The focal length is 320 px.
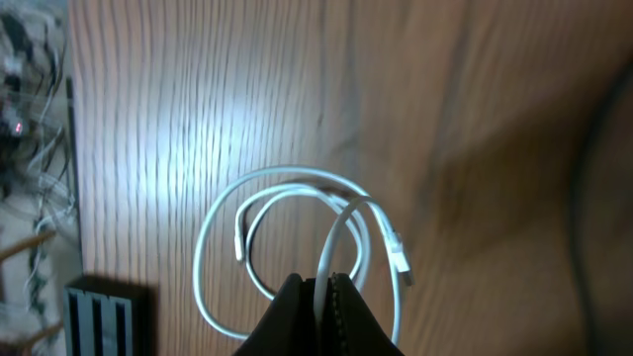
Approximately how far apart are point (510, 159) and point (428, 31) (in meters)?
0.10

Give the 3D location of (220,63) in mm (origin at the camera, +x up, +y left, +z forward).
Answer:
(76, 66, 213)

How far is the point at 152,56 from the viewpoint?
21.9cm

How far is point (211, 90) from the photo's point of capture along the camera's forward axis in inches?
8.58

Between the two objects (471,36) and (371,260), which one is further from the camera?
(371,260)

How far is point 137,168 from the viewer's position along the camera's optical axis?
239mm

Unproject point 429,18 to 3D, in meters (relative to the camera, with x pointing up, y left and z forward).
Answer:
(0.095, -0.066, 0.190)

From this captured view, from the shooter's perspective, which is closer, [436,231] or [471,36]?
[471,36]

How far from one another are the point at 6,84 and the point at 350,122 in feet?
4.55

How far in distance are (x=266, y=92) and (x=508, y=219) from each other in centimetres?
17.9

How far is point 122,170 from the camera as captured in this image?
240 millimetres

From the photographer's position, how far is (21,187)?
3.722ft

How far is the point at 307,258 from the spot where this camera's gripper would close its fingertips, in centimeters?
14.1

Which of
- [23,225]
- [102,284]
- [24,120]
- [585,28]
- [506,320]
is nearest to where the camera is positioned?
[585,28]

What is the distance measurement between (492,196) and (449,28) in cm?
10.8

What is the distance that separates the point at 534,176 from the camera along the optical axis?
0.20 meters

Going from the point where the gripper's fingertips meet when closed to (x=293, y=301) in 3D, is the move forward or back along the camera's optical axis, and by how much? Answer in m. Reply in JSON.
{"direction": "back", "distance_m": 0.021}

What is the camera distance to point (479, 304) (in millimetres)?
224

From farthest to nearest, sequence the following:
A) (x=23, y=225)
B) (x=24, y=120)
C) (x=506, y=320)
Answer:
(x=23, y=225) > (x=24, y=120) > (x=506, y=320)

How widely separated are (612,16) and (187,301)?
33.9 cm

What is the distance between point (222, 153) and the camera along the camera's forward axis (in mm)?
226

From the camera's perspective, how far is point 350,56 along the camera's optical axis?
20.1 centimetres

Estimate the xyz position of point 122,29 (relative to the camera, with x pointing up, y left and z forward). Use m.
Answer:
(0.102, 0.135, 0.217)

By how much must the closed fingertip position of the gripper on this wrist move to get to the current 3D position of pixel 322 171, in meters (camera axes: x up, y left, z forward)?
(0.038, -0.004, 0.123)

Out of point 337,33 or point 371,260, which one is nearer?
point 337,33

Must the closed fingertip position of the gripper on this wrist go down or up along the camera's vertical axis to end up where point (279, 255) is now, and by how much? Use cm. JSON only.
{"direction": "down", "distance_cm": 2.3}
